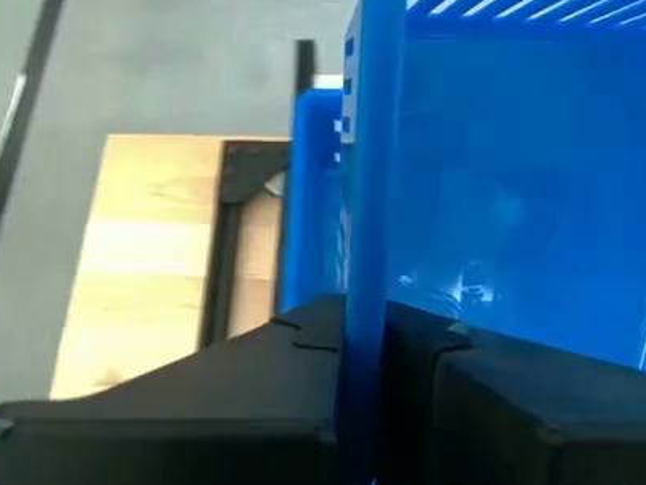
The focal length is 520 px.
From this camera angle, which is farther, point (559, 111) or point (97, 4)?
point (97, 4)

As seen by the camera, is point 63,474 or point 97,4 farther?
point 97,4

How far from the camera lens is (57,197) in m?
1.322

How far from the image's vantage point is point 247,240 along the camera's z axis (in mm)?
425

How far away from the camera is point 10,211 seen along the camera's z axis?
131.3 cm

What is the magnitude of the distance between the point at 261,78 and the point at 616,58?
4.262 feet

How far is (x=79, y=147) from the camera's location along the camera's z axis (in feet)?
4.482

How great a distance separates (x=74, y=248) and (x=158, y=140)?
94.7 cm

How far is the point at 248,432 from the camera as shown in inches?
1.40

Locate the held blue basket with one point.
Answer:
(361, 182)

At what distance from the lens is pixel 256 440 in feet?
0.115

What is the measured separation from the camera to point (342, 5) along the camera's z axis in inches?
58.65

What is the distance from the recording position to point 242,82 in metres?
1.411

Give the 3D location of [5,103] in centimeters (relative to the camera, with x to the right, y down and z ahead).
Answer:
(-90.3, -39.4, 141.6)

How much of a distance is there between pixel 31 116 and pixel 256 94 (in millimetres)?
638

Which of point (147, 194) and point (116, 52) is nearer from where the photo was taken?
point (147, 194)

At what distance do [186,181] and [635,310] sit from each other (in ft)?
1.134

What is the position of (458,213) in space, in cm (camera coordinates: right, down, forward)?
(5.1, -1.1, 20.2)
